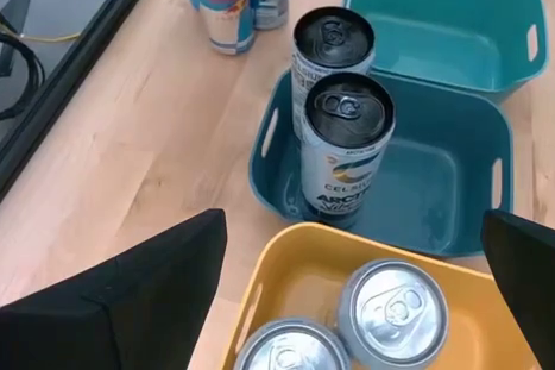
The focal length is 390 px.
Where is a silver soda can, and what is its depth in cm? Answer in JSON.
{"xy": [392, 323], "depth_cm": 20.6}
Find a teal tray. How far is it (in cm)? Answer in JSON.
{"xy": [430, 198], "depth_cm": 37.5}
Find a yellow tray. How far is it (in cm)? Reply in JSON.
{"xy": [311, 257], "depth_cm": 31.4}
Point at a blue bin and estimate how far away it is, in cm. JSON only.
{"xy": [454, 14], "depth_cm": 46.4}
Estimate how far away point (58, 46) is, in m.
1.469
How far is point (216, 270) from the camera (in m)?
0.098
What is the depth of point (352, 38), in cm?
25.5
